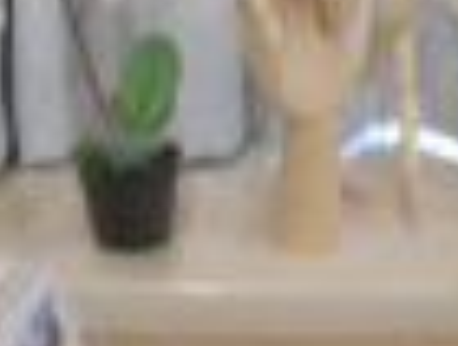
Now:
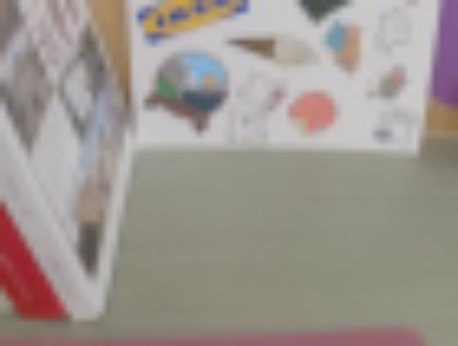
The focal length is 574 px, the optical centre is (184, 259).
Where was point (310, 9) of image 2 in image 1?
out of view
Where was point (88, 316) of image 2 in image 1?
out of view
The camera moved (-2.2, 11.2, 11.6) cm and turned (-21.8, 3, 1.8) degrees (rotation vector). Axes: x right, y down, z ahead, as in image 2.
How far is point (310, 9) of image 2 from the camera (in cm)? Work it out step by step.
In image 1: out of view, so can't triangulate
Depth ≈ 34.6 cm
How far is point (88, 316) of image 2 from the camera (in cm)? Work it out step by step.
In image 1: out of view, so can't triangulate
Depth ≈ 30.6 cm
